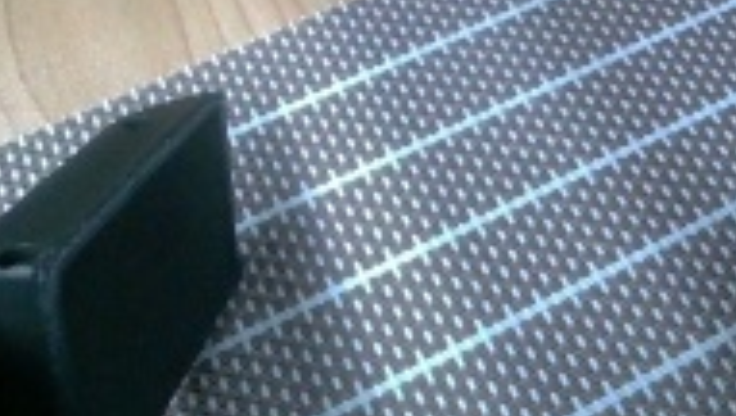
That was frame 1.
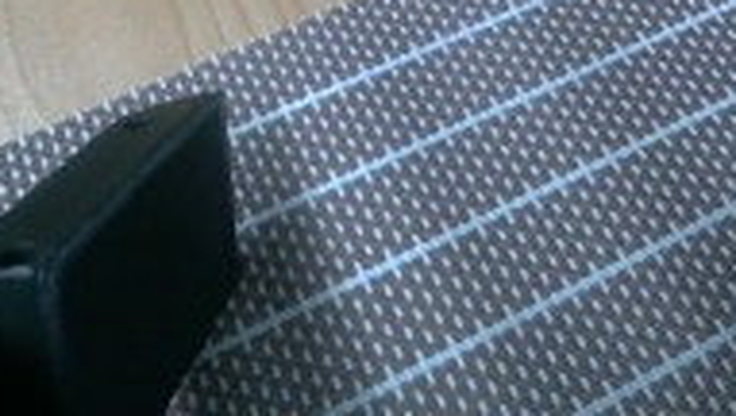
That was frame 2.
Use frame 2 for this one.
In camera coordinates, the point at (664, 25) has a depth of 4.4 inches.
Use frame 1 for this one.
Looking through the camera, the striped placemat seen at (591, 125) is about 4.2 inches away.
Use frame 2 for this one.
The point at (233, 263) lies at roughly 4.1 inches from the camera.
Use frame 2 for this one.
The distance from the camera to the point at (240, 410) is 4.0 inches.
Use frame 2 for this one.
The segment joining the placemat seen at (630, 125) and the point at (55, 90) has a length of 3.1 inches.
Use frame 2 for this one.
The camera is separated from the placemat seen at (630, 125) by 4.2 inches.
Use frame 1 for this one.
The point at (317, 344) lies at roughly 4.0 inches from the camera.
